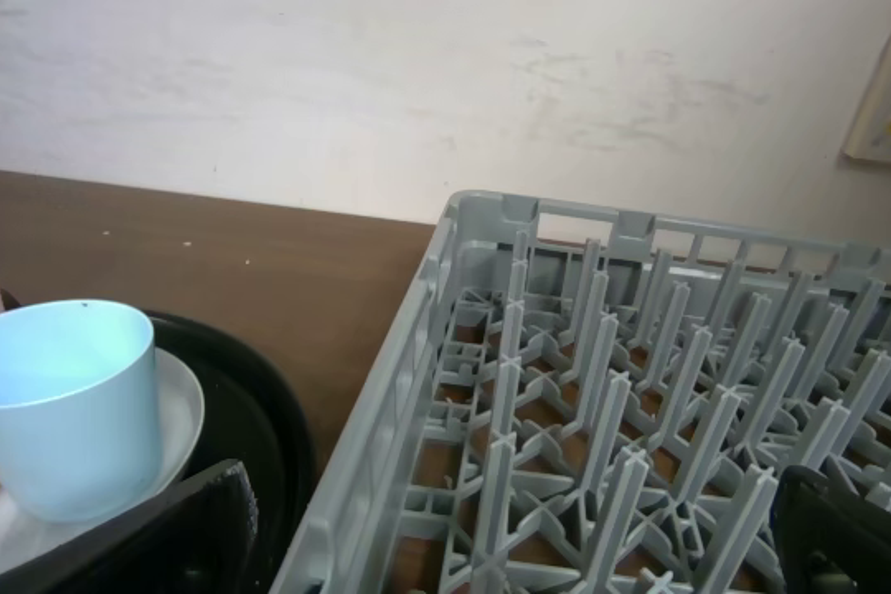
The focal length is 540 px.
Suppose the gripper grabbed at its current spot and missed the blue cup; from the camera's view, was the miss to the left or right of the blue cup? Right
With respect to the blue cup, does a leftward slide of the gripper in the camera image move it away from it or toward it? Toward it
